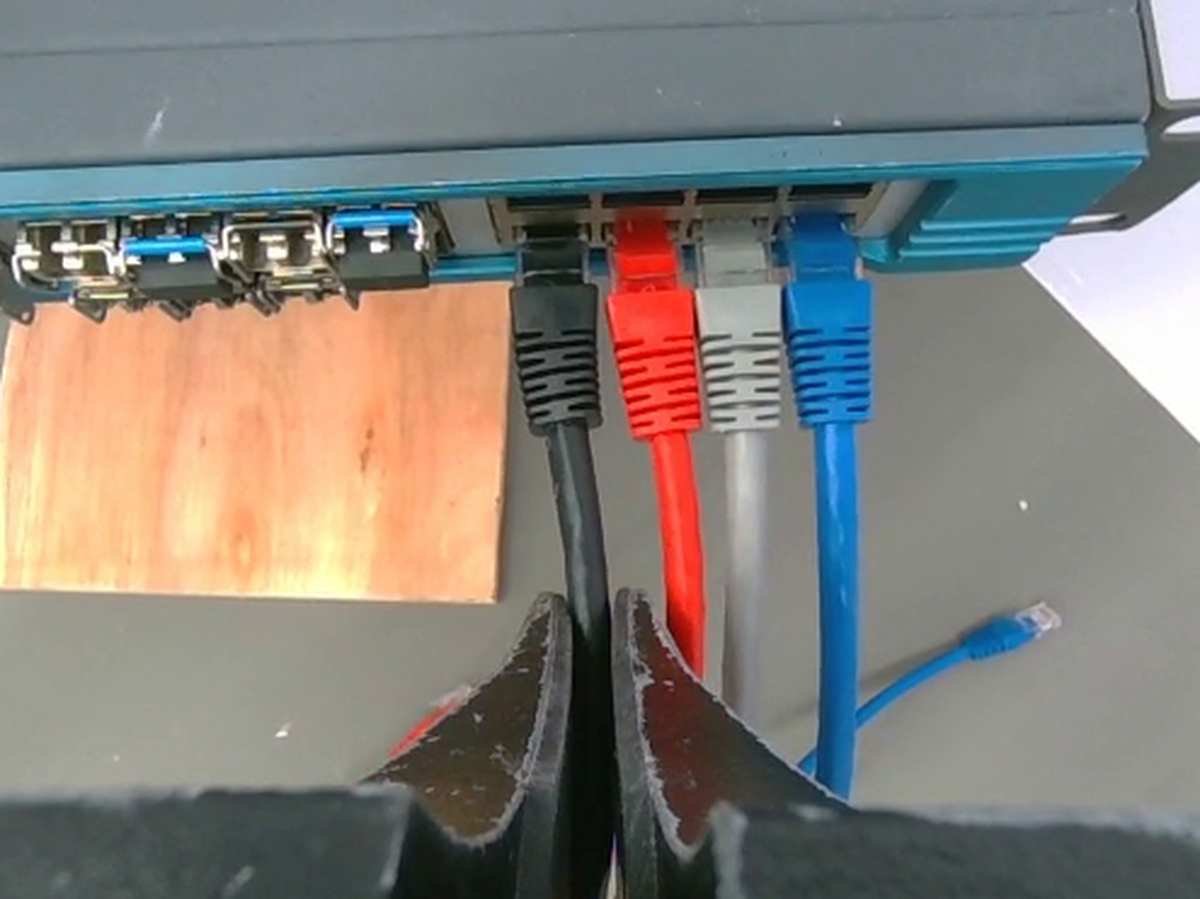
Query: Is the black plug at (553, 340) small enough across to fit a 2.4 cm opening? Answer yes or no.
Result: Yes.
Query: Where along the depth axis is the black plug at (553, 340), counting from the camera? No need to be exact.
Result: 14 cm.
